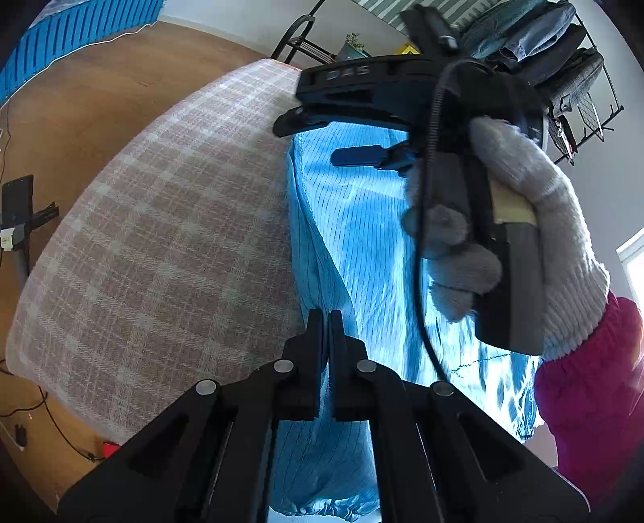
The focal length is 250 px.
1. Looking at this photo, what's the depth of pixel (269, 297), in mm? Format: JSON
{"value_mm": 183}
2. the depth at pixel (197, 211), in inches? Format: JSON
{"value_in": 7.3}
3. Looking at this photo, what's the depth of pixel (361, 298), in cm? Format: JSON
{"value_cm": 20.6}
